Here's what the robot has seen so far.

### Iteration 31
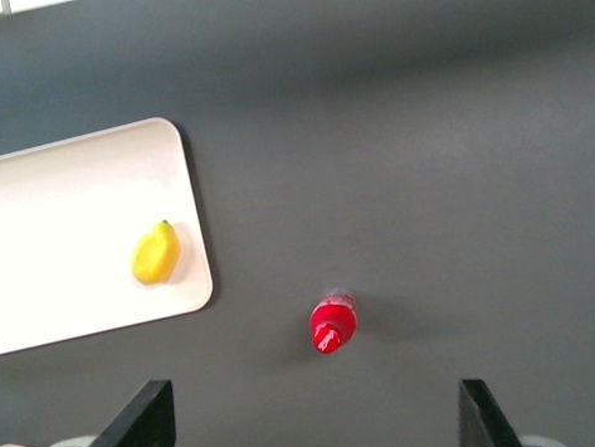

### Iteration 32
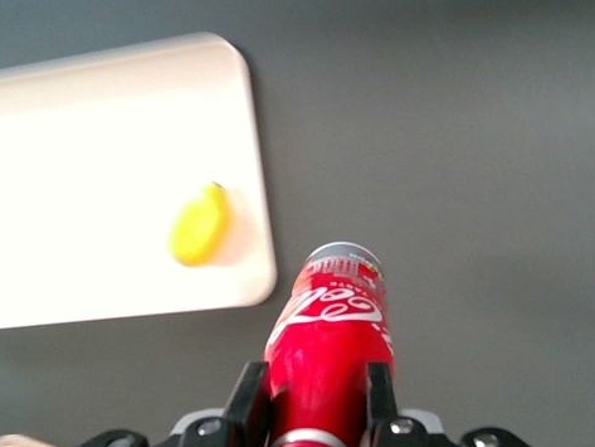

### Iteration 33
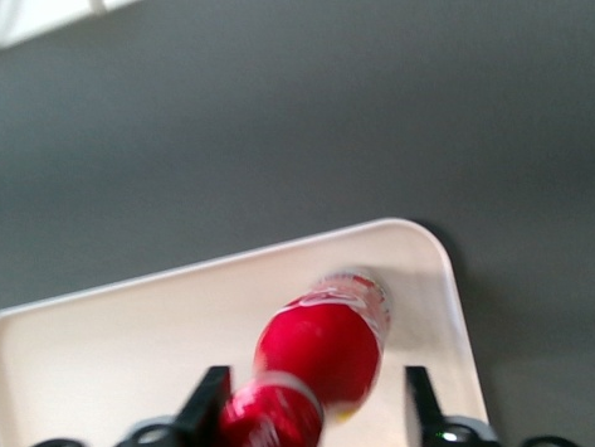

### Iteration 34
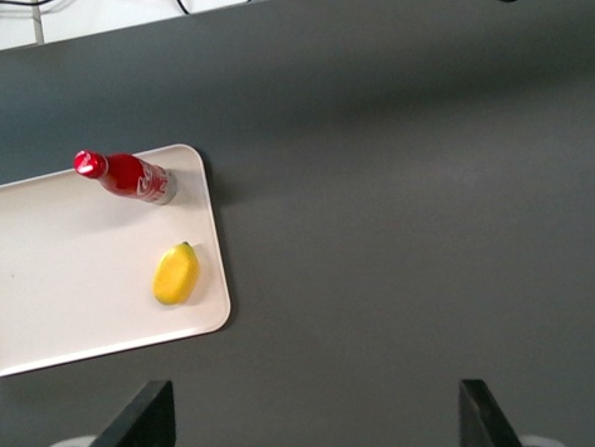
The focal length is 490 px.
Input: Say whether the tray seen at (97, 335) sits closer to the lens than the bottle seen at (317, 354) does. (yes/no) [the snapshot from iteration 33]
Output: no
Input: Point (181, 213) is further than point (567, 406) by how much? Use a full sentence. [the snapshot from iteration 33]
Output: Relative to the camera, point (181, 213) is deeper than point (567, 406) by 85 mm.
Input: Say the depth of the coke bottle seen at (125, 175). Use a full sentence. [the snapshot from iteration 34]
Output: The z-distance from the camera to the coke bottle seen at (125, 175) is 568 mm.
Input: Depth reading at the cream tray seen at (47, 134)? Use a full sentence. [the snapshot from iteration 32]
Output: From where the picture was taken, the cream tray seen at (47, 134) is about 535 mm away.
